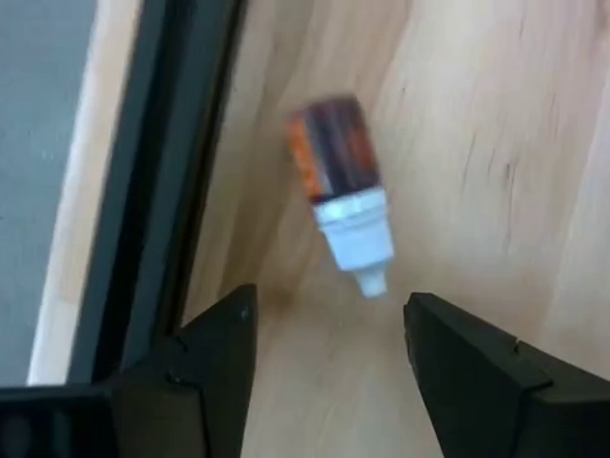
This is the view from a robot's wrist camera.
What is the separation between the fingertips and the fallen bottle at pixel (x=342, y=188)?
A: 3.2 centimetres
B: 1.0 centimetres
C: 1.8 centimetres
A
